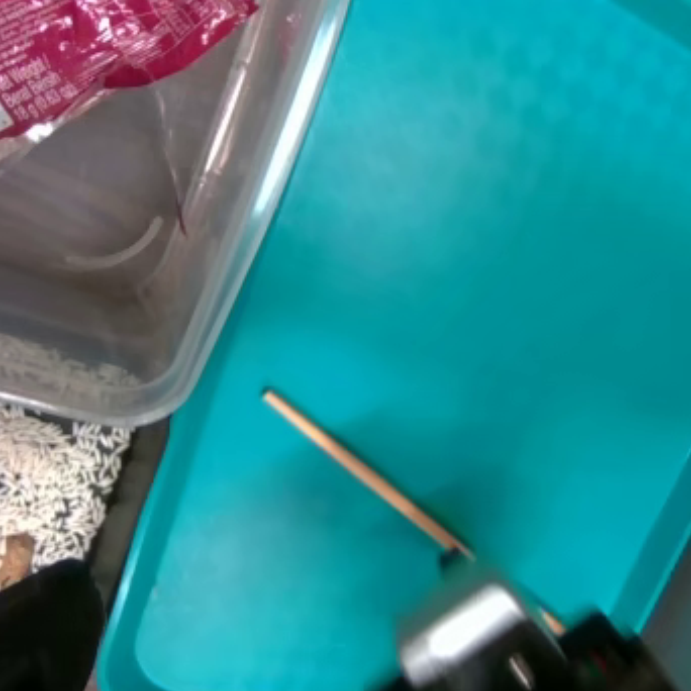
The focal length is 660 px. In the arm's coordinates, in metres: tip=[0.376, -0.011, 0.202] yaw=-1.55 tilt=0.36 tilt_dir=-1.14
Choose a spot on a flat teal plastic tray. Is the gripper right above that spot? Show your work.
Flat teal plastic tray: at (574, 241)
Where the gripper would land: (255, 298)
Error right in the picture ≈ 0.153 m
Error up in the picture ≈ 0.020 m
Picture right, in the arm's axes = (cos(yaw), sin(yaw)) = (cos(-1.55), sin(-1.55)) = (0.021, -1.000)
Picture up, in the arm's axes = (-sin(yaw), cos(yaw)) = (1.000, 0.021)
Move = error right × picture right + error up × picture up = 0.153 × (0.021, -1.000) + 0.020 × (1.000, 0.021) = (0.023, -0.153) m
Target = tip + move = (0.376, -0.011) + (0.023, -0.153) = (0.399, -0.164) m
Distance to move = √(0.023² + (-0.153)²) = 0.155 m
Lined up (within 0.02 m)? 0.155 ≥ 0.02, so no
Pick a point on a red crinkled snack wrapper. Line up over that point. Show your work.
Red crinkled snack wrapper: at (29, 71)
Where the gripper would land: (255, 298)
Error right in the picture ≈ -0.069 m
Error up in the picture ≈ 0.085 m
Picture right, in the arm's axes = (cos(yaw), sin(yaw)) = (cos(-1.55), sin(-1.55)) = (0.021, -1.000)
Picture up, in the arm's axes = (-sin(yaw), cos(yaw)) = (1.000, 0.021)
Move = error right × picture right + error up × picture up = -0.069 × (0.021, -1.000) + 0.085 × (1.000, 0.021) = (0.084, 0.071) m
Target = tip + move = (0.376, -0.011) + (0.084, 0.071) = (0.460, 0.060) m
Distance to move = √(0.084² + 0.071²) = 0.110 m
Lined up before the move (within 0.02 m)? 0.110 ≥ 0.02, so no
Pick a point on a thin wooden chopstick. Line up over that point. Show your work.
Thin wooden chopstick: at (362, 473)
Where the gripper would land: (255, 298)
Error right in the picture ≈ 0.045 m
Error up in the picture ≈ -0.090 m
Picture right, in the arm's axes = (cos(yaw), sin(yaw)) = (cos(-1.55), sin(-1.55)) = (0.021, -1.000)
Picture up, in the arm's axes = (-sin(yaw), cos(yaw)) = (1.000, 0.021)
Move = error right × picture right + error up × picture up = 0.045 × (0.021, -1.000) + (-0.090) × (1.000, 0.021) = (-0.089, -0.047) m
Target = tip + move = (0.376, -0.011) + (-0.089, -0.047) = (0.287, -0.058) m
Distance to move = √((-0.089)² + (-0.047)²) = 0.101 m
Lined up before the move (within 0.02 m)? 0.101 ≥ 0.02, so no
